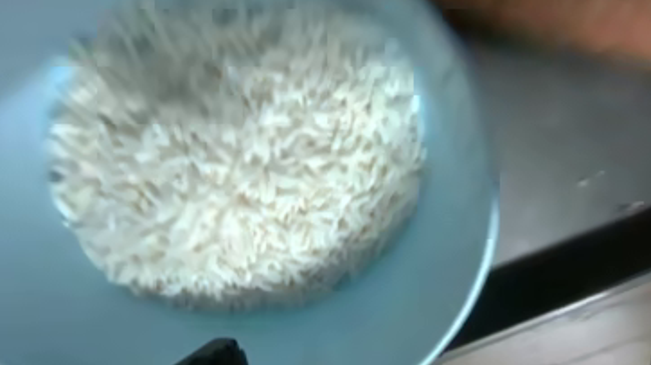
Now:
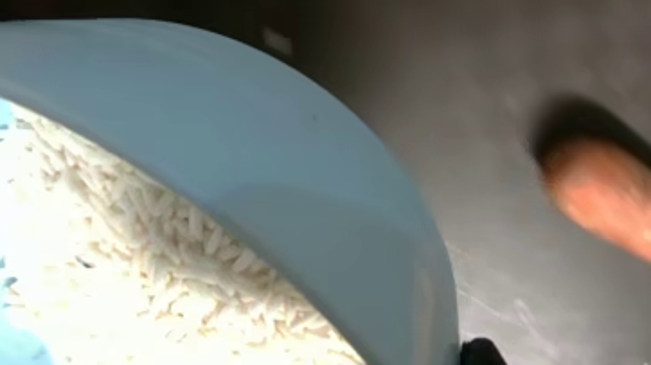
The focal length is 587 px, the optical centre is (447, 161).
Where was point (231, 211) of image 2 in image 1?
moved
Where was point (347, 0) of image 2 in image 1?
out of view
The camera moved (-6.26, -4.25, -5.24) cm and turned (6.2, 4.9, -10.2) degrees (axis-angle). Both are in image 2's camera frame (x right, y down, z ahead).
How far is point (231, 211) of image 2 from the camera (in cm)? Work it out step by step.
Same point in image 1: it moved, so can't triangulate
Estimated depth ≈ 6.0 cm
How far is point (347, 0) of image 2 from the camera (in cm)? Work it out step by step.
Same point in image 1: out of view, so can't triangulate
Estimated depth ≈ 17.5 cm
